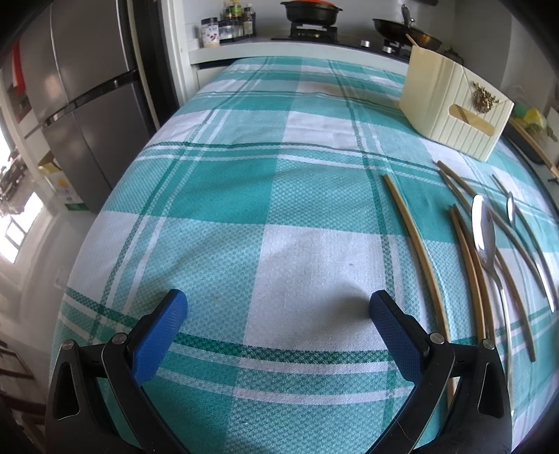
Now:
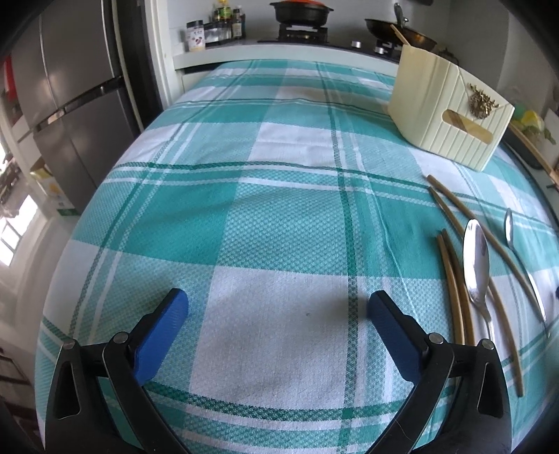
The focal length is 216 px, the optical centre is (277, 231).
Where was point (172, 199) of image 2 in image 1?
[215, 172]
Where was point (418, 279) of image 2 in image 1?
[436, 241]
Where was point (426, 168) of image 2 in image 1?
[436, 156]
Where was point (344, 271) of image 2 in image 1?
[377, 230]
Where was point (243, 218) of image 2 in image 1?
[287, 187]
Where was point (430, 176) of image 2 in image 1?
[439, 162]
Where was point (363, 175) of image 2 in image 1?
[383, 158]
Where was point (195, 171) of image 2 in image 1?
[233, 150]
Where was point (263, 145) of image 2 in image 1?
[294, 130]
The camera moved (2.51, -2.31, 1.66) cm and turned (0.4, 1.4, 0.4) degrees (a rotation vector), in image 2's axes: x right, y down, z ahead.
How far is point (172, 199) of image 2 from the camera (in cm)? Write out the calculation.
In image 1: (215, 172)
Lens distortion: too large to triangulate
Depth ≈ 15.2 cm
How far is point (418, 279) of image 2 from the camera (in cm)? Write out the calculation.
In image 1: (436, 241)
Lens distortion: too large to triangulate
Depth ≈ 11.6 cm
